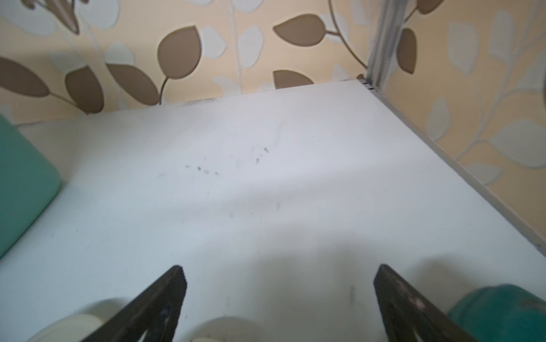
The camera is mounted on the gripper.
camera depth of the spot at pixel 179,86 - 0.428 meters
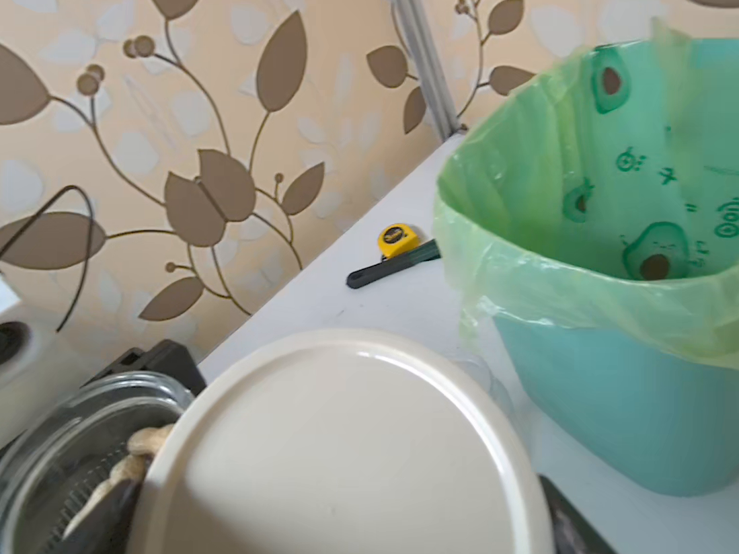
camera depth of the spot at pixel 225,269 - 0.787 meters
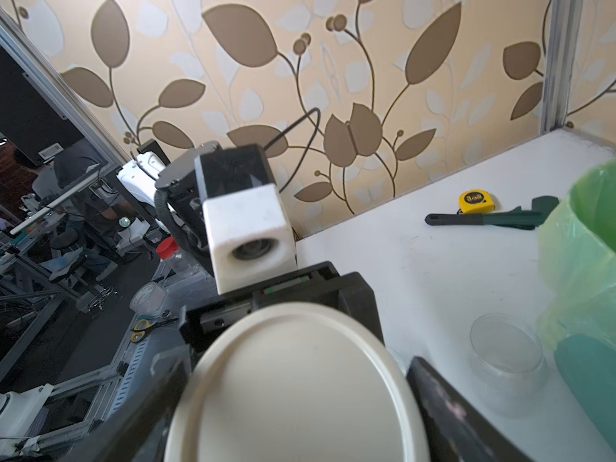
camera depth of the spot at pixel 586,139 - 0.588 meters
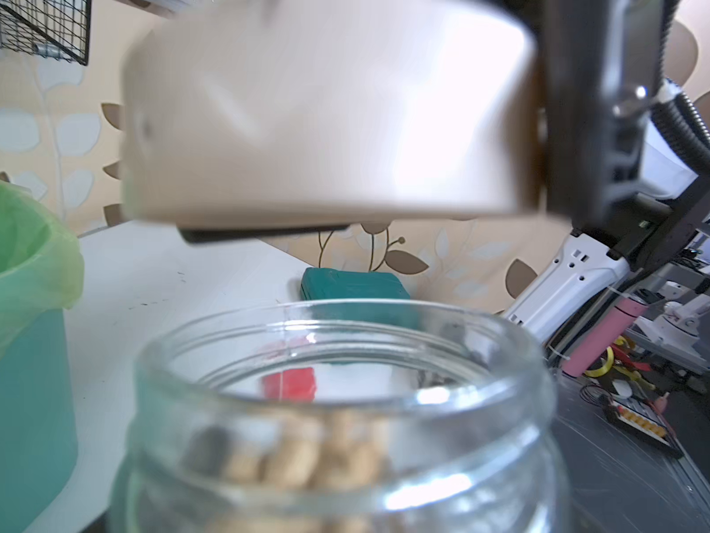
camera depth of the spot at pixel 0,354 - 0.152 meters
